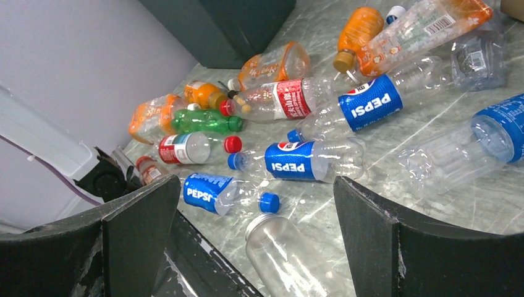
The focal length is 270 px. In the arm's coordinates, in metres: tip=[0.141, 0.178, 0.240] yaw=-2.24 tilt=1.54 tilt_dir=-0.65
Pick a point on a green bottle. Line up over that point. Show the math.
Green bottle: pixel (201, 120)
Going straight down, the gripper lands at: (360, 273)
Error right in the image ≈ -0.250 m
Error up in the image ≈ 0.312 m
Image right, in the arm's axes = (cos(yaw), sin(yaw)) = (cos(-2.24), sin(-2.24)) = (-0.620, -0.784)
Image up, in the arm's axes = (-sin(yaw), cos(yaw)) = (0.784, -0.620)
Move = error right × image right + error up × image up = -0.250 × (-0.620, -0.784) + 0.312 × (0.784, -0.620) = (0.400, 0.003) m
Target = tip + move = (0.141, 0.178) + (0.400, 0.003) = (0.541, 0.181) m
Length of the move = √(0.400² + 0.003²) = 0.400 m
Lined up to begin with (within 0.02 m)? 0.400 ≥ 0.02, so no
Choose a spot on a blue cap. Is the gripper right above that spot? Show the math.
Blue cap: pixel (270, 200)
Going straight down, the gripper lands at: (360, 273)
Error right in the image ≈ -0.101 m
Error up in the image ≈ 0.104 m
Image right, in the arm's axes = (cos(yaw), sin(yaw)) = (cos(-2.24), sin(-2.24)) = (-0.620, -0.784)
Image up, in the arm's axes = (-sin(yaw), cos(yaw)) = (0.784, -0.620)
Move = error right × image right + error up × image up = -0.101 × (-0.620, -0.784) + 0.104 × (0.784, -0.620) = (0.144, 0.015) m
Target = tip + move = (0.141, 0.178) + (0.144, 0.015) = (0.285, 0.193) m
Length of the move = √(0.144² + 0.015²) = 0.145 m
Lined up (within 0.02 m)? 0.145 ≥ 0.02, so no
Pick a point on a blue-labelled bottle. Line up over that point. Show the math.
Blue-labelled bottle: pixel (468, 151)
Going straight down, the gripper lands at: (360, 273)
Error right in the image ≈ 0.151 m
Error up in the image ≈ 0.108 m
Image right, in the arm's axes = (cos(yaw), sin(yaw)) = (cos(-2.24), sin(-2.24)) = (-0.620, -0.784)
Image up, in the arm's axes = (-sin(yaw), cos(yaw)) = (0.784, -0.620)
Move = error right × image right + error up × image up = 0.151 × (-0.620, -0.784) + 0.108 × (0.784, -0.620) = (-0.009, -0.185) m
Target = tip + move = (0.141, 0.178) + (-0.009, -0.185) = (0.132, -0.007) m
Length of the move = √((-0.009)² + (-0.185)²) = 0.185 m
Lined up to begin with (within 0.02 m)? 0.185 ≥ 0.02, so no
